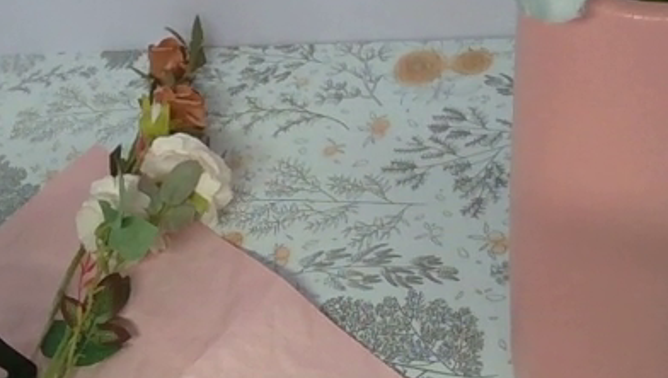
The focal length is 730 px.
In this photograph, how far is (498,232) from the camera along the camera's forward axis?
49.4 centimetres

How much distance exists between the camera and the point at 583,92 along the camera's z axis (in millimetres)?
221

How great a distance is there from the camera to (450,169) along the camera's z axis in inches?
21.17

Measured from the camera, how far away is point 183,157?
0.53 meters

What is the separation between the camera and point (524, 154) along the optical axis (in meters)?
0.27

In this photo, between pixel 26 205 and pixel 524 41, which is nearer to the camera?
pixel 524 41

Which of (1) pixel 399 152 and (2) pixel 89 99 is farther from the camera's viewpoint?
(2) pixel 89 99

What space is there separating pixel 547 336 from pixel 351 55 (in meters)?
0.36

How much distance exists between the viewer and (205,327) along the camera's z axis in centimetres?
48.9

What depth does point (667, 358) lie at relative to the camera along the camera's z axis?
0.30 m

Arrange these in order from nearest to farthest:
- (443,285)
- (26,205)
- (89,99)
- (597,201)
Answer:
(597,201) < (443,285) < (26,205) < (89,99)

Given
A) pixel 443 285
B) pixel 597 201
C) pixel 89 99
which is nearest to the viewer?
pixel 597 201

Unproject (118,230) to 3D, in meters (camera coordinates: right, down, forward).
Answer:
(-0.154, 0.030, 0.503)

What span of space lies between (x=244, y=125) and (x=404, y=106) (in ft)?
0.43

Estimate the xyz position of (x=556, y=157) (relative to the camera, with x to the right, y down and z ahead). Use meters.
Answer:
(0.068, -0.009, 0.248)

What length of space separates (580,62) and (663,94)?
22 mm

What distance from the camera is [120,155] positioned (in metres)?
0.59

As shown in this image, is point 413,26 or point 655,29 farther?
point 413,26

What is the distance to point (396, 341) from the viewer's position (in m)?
0.46

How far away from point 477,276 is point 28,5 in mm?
534

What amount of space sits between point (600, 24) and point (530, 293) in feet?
0.48

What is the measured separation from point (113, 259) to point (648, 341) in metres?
0.35

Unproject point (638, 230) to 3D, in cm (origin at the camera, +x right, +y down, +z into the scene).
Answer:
(9.3, 1.4, 25.0)
